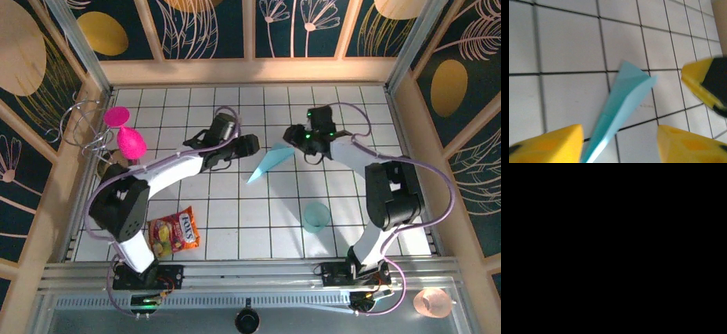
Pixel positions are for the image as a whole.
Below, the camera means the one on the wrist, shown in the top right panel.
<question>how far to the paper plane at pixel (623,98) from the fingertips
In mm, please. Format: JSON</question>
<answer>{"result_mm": 145}</answer>
